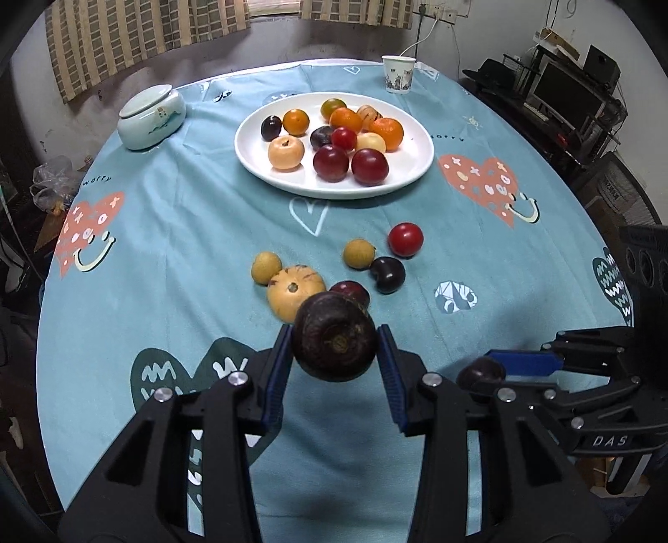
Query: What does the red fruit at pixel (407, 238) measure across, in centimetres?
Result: 3.3 cm
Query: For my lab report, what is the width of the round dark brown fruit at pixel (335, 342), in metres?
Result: 0.038 m
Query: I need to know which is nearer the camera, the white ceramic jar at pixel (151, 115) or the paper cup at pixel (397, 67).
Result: the white ceramic jar
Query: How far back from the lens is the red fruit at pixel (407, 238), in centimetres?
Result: 22.0 cm
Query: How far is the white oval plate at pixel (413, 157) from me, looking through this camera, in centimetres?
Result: 29.8 cm
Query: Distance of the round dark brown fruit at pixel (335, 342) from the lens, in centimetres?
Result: 10.7 cm
